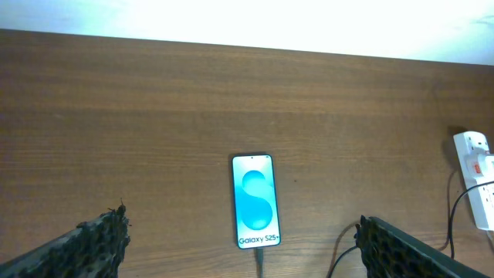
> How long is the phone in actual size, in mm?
approximately 158 mm
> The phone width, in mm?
approximately 75 mm
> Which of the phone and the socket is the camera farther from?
the socket
